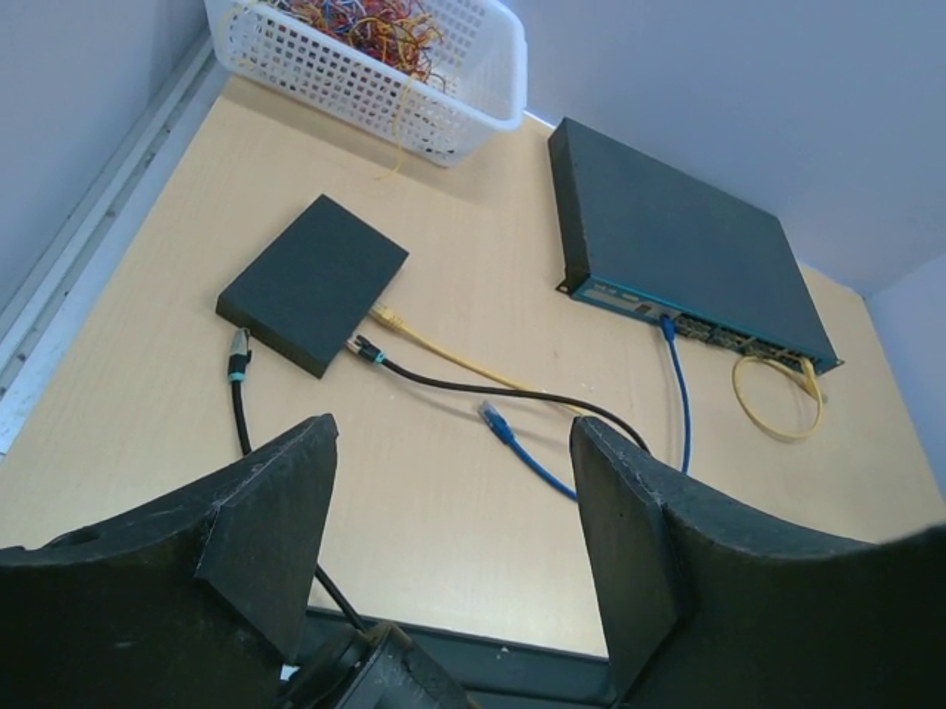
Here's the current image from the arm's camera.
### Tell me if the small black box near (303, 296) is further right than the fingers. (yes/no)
No.

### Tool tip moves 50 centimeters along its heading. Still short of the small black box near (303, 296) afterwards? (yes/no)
No.

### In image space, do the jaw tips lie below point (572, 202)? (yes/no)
Yes.

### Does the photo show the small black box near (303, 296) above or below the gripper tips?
Above.

